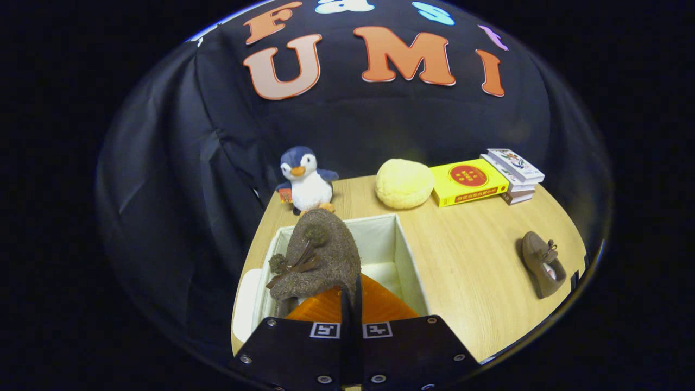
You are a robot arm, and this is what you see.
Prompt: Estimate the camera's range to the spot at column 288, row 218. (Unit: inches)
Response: 21.0 inches.

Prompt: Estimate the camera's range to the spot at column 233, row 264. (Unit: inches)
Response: 26.7 inches.

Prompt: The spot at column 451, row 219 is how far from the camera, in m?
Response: 0.444 metres.

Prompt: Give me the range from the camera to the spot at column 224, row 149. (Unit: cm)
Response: 61.9 centimetres.

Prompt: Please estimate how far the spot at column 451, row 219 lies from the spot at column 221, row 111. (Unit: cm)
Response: 100.5 centimetres.

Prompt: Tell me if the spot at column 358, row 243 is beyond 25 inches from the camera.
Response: No.

